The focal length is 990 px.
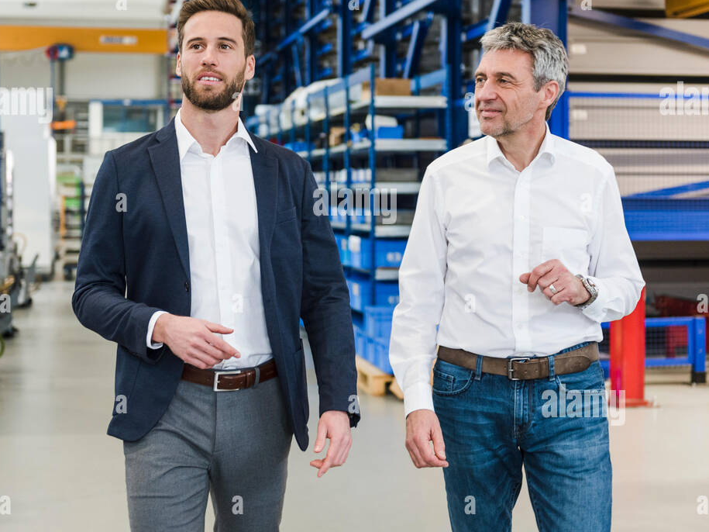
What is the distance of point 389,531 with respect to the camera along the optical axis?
4.15 metres

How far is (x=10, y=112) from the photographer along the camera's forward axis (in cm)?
1712

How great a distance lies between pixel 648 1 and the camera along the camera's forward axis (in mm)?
7704

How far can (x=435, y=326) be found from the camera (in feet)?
7.71

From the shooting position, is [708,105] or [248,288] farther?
[708,105]

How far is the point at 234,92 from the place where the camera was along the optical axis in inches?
82.2

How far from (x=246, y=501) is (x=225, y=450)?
139 mm

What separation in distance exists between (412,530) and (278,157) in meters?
2.41

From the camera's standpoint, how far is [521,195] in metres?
2.30

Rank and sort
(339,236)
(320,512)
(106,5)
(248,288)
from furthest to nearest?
(106,5), (339,236), (320,512), (248,288)

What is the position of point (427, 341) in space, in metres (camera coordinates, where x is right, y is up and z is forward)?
(0.17, -0.18, 2.36)

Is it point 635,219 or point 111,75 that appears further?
point 111,75

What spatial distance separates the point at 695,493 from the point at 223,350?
3540 millimetres

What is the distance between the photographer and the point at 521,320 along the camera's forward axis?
2248mm

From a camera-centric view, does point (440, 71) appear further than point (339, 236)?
No

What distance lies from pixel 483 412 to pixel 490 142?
0.63m

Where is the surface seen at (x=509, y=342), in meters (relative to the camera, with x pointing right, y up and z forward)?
(0.35, -0.17, 2.24)

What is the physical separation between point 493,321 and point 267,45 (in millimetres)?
12595

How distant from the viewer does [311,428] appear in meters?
6.24

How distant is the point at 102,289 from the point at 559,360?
3.32 ft

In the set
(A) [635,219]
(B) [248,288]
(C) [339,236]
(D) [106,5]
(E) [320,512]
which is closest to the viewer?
(B) [248,288]

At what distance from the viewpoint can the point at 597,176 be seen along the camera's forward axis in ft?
7.69

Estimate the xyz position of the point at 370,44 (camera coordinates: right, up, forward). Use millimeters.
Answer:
(167, 2278, 10184)
